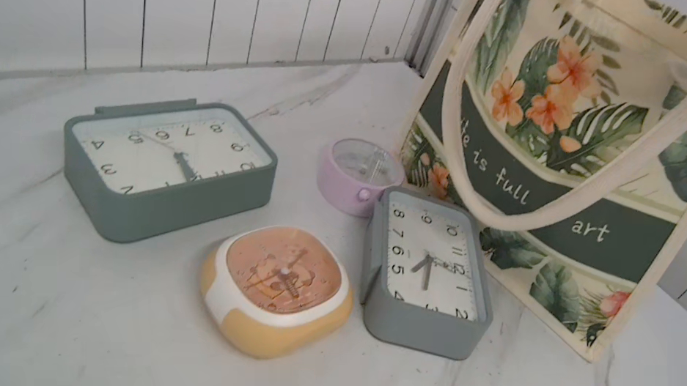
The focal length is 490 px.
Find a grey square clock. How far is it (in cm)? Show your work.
Pixel: (423, 260)
Edges: (364, 257), (487, 289)
Span in the image = √((487 - 364)² + (289 - 257)²) = 127 px
Actual span ≈ 10.8 cm
Depth = focal length × actual span / span in the image = 490 × 10.8 / 127 = 41.7 cm
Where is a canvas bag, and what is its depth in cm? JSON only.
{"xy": [599, 119], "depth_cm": 38.3}
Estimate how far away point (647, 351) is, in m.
0.508
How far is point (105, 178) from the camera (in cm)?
35.7
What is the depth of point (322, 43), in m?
0.732
